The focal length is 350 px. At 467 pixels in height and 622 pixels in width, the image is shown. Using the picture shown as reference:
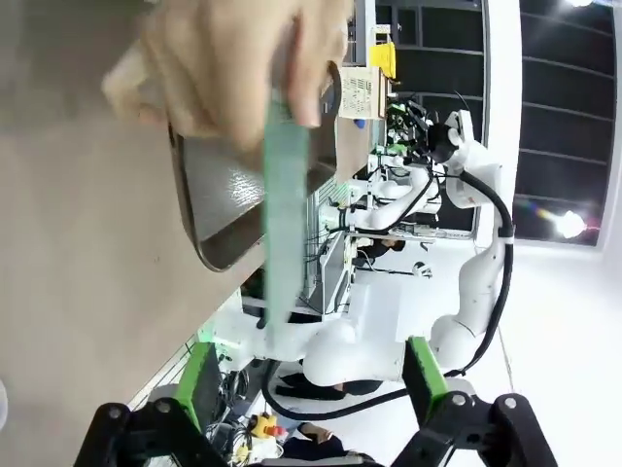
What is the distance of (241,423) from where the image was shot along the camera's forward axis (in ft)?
3.524

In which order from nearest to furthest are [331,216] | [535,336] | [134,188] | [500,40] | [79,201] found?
[79,201]
[134,188]
[331,216]
[535,336]
[500,40]

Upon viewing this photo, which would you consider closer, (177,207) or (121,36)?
(121,36)

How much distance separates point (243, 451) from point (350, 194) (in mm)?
2041

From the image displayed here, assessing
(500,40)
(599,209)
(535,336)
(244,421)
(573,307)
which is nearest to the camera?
(244,421)

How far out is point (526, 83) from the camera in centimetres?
404.4

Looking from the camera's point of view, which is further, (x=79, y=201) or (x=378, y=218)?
(x=378, y=218)

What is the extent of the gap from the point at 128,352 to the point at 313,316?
180.3 cm

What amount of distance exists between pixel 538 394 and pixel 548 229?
10.117 ft

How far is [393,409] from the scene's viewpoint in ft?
9.358

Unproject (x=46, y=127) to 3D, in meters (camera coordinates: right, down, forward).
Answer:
(-0.298, -0.124, 0.301)

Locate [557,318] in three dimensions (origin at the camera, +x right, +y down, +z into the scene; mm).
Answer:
(2969, 963, 3424)

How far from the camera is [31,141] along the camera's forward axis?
0.937ft

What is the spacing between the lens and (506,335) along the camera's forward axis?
335.5 centimetres

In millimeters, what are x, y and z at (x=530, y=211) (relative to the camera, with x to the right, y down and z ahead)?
(3396, -416, 4701)

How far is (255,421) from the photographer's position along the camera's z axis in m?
1.143

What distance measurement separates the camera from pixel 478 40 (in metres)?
4.073

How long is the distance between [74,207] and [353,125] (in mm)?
1822

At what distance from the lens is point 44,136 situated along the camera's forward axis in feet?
0.992

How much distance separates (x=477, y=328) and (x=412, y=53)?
15.724 ft

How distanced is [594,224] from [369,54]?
4810mm

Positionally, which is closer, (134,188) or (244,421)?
(134,188)

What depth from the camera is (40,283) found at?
0.317m
